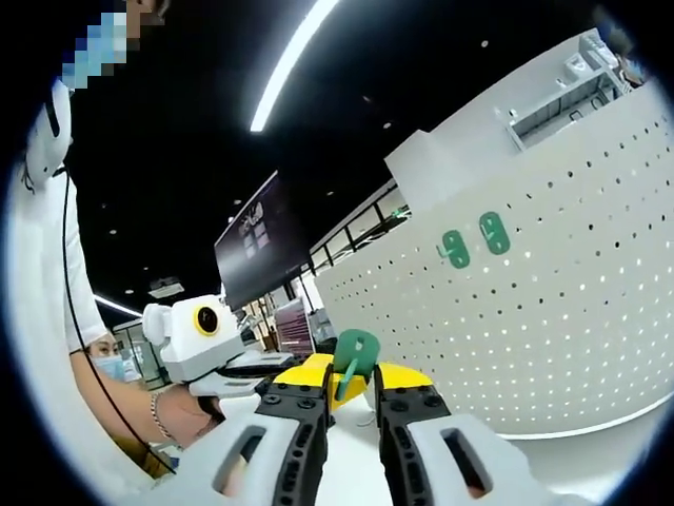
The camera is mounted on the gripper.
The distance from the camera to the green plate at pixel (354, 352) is 0.104 metres.
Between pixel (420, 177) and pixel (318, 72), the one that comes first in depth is pixel (318, 72).
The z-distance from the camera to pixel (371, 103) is 2.096 metres.
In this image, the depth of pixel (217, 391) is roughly 0.099 metres.
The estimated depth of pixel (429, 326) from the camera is 0.288 metres.
